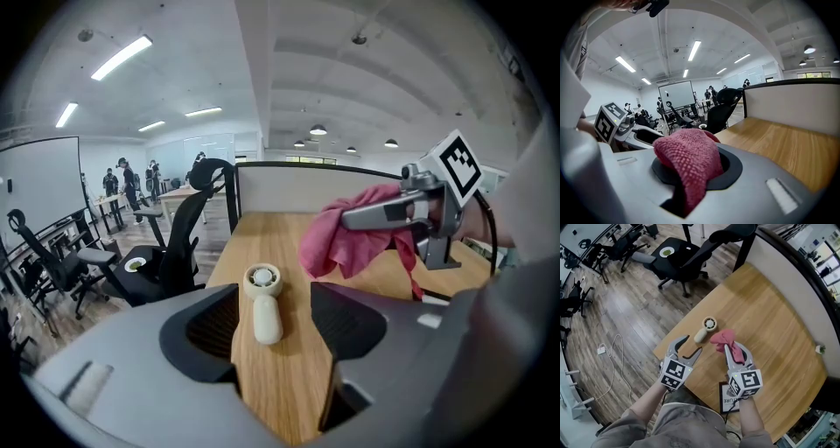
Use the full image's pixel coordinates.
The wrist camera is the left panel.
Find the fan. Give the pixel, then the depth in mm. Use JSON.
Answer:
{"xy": [261, 300], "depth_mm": 195}

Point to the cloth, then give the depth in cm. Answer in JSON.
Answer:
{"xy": [350, 241], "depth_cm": 15.0}

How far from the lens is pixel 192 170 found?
1.386 feet

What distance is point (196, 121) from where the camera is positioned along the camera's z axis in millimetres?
3982

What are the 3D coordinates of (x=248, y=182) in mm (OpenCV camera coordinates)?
(-151, -204, 654)

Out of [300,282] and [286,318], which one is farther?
[300,282]

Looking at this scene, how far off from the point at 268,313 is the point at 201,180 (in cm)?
52.7

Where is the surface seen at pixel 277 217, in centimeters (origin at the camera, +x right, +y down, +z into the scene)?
(-0.3, -2.2, 63.6)

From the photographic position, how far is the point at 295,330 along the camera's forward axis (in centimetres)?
17.7

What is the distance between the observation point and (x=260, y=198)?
690mm

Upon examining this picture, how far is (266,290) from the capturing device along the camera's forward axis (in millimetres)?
208

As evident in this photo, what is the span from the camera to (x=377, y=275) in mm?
281

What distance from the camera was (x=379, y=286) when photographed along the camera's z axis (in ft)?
0.813

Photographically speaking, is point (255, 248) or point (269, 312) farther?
point (255, 248)

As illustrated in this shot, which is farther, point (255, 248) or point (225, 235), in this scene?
point (225, 235)

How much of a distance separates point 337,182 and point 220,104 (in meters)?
5.884

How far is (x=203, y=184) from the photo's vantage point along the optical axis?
0.515 meters

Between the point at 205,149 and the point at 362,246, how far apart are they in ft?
19.686

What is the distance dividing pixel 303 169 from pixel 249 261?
20.56 inches
